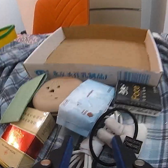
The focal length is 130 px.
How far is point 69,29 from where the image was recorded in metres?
0.341

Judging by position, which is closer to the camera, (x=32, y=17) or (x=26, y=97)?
(x=26, y=97)

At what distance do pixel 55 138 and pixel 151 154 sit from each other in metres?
0.117

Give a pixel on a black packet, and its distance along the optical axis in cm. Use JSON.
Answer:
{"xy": [137, 95], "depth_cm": 15.1}

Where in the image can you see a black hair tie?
(113, 132)

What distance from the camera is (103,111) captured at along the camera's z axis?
0.132m

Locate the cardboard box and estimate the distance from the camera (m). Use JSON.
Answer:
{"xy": [98, 54], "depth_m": 0.273}

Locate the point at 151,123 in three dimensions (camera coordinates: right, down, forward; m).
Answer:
(0.088, 0.049, 0.141)

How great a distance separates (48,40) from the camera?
29.7 cm

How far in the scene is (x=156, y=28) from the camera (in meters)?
1.117

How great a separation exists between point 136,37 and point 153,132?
0.830 ft

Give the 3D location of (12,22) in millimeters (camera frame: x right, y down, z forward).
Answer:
(-1813, -1654, 2531)

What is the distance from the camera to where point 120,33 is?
306 mm

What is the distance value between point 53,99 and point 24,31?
3.260 meters

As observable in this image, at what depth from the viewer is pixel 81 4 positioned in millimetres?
420

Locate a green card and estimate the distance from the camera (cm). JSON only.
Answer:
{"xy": [25, 97], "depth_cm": 17.5}

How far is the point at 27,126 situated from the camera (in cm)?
13.4

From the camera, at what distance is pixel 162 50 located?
0.790 ft

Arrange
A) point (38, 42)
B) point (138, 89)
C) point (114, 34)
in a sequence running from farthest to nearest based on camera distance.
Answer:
point (38, 42) > point (114, 34) > point (138, 89)

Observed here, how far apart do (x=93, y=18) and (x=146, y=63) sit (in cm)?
89.6

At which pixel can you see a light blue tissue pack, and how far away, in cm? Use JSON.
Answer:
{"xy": [86, 105], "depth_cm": 13.2}

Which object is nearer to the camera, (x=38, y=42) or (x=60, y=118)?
(x=60, y=118)
